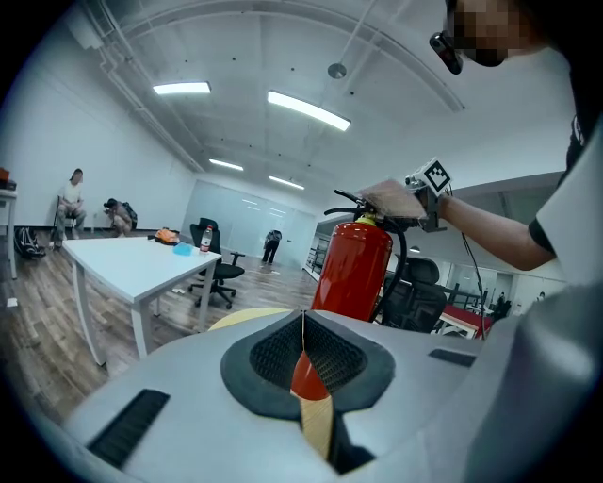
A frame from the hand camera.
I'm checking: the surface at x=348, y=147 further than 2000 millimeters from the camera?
yes
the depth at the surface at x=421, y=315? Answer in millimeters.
I'd estimate 663 millimeters.
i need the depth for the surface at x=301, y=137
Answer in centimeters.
Its depth is about 338.0 centimeters.
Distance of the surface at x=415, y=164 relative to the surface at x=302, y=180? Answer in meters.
Approximately 4.450 meters.
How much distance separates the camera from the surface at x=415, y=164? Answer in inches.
Around 73.3 inches.
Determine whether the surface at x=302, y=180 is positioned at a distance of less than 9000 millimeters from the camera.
yes
